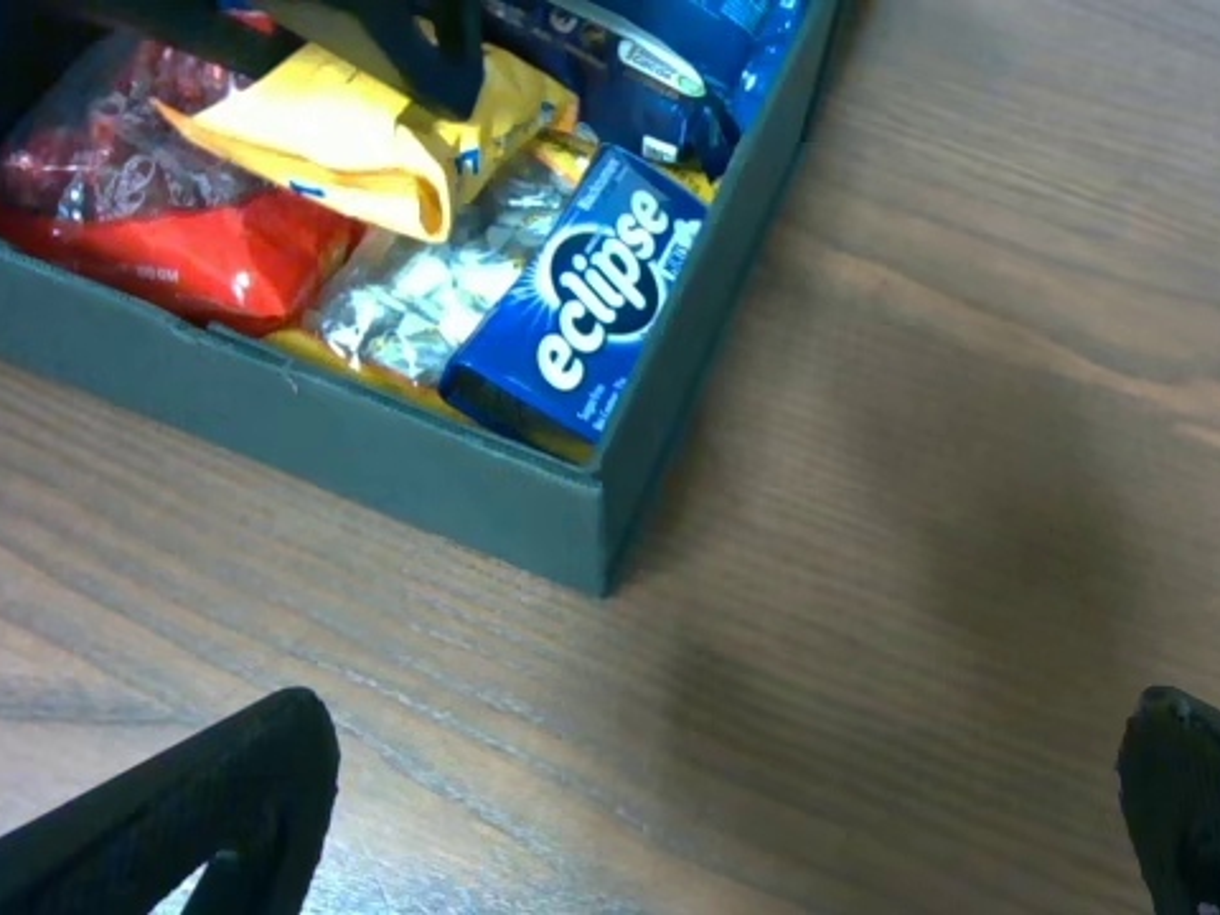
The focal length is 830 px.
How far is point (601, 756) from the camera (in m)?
0.198
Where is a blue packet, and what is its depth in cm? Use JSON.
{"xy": [547, 359], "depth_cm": 17.1}
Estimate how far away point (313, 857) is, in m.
0.092
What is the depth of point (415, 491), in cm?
18.4
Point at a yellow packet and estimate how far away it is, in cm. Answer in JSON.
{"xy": [321, 128], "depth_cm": 17.2}
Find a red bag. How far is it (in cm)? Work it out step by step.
Pixel: (100, 191)
Endpoints: (27, 121), (347, 250)
Size in pixels = √((347 − 27)² + (250 − 121)²) = 345 px
Actual size ≈ 8.7 cm
Distance from the camera = focal length × actual size / size in pixels = 830 × 8.7 / 345 = 20.9 cm
